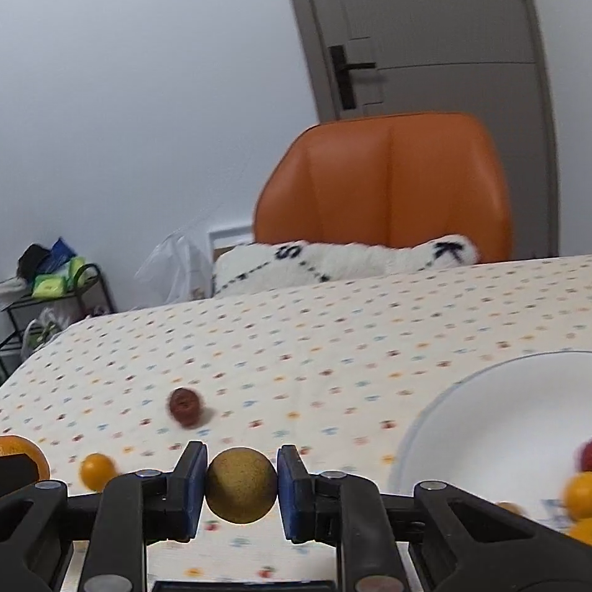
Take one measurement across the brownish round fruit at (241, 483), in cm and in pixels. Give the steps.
Real size ≈ 2.1 cm
Edges: (241, 447), (241, 524)
Size in the image = 524 − 447 = 77 px
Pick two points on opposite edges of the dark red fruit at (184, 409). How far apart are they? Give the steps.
Real size ≈ 2.9 cm
Edges: (184, 387), (184, 428)
Size in the image = 428 − 387 = 41 px
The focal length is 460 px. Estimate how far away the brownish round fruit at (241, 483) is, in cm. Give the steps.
Depth = focal length × real size / size in the image = 460 × 2.1 / 77 = 12.5 cm
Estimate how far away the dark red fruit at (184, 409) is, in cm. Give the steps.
Depth = focal length × real size / size in the image = 460 × 2.9 / 41 = 32.5 cm
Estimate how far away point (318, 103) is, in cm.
142.1
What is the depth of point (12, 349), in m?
2.04
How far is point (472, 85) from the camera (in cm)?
127.9
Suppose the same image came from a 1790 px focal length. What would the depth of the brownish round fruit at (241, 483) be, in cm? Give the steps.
Depth = focal length × real size / size in the image = 1790 × 2.1 / 77 = 48.8 cm
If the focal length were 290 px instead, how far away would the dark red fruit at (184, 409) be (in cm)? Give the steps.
Depth = focal length × real size / size in the image = 290 × 2.9 / 41 = 20.5 cm
